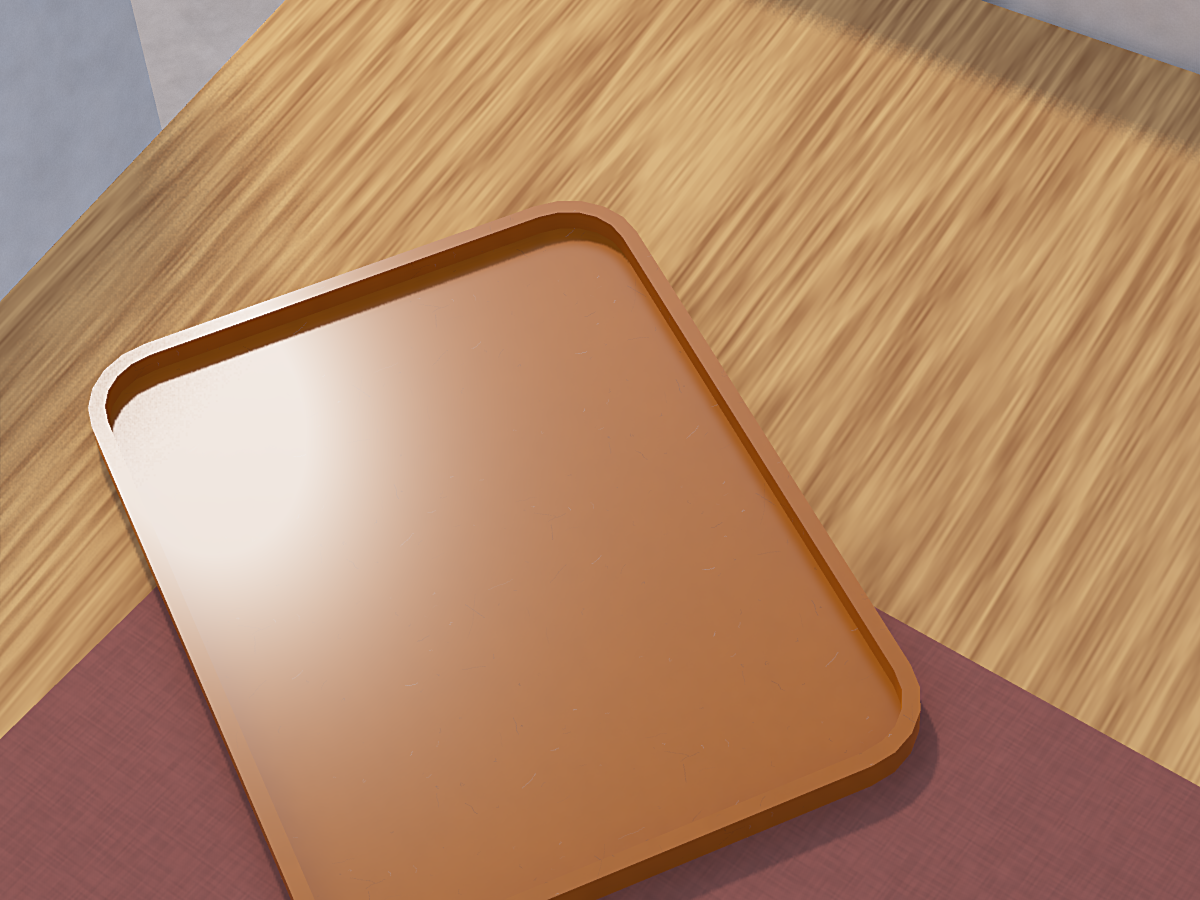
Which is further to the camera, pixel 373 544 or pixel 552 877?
pixel 373 544

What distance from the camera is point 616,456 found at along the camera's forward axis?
0.968 metres

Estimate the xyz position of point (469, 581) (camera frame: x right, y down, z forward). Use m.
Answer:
(-0.043, 0.044, 0.937)

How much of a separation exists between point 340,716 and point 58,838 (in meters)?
0.096

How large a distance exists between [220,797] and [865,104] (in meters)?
0.377

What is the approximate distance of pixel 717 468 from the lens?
3.157ft

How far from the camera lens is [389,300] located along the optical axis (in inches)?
40.15

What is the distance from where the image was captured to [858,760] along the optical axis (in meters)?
0.875

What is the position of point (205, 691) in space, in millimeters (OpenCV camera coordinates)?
(-127, 78, 905)

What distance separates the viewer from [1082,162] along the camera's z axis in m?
1.051

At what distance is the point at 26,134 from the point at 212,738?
0.584m

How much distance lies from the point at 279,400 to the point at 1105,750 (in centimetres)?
31.3

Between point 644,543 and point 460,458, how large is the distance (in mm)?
74

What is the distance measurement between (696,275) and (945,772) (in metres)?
0.229

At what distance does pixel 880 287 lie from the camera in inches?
40.02

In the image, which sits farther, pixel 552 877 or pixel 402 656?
pixel 402 656

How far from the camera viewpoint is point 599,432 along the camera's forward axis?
38.39 inches

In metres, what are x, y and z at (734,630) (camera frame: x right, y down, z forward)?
(0.044, 0.059, 0.919)

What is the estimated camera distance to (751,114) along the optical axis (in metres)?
1.077

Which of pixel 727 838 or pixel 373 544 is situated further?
pixel 373 544

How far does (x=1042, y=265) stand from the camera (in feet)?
3.343
